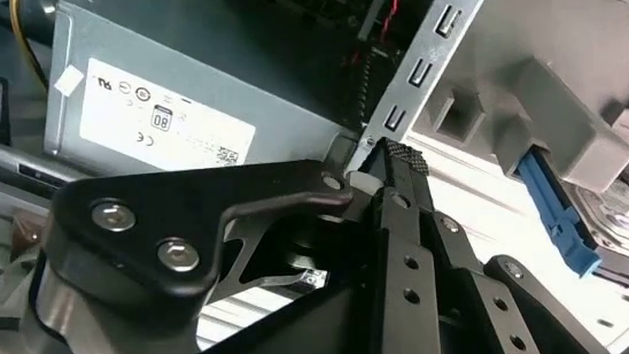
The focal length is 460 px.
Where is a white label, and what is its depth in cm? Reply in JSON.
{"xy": [133, 116], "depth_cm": 21.3}
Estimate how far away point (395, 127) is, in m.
0.195
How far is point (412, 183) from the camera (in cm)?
14.0
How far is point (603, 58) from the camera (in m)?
0.337
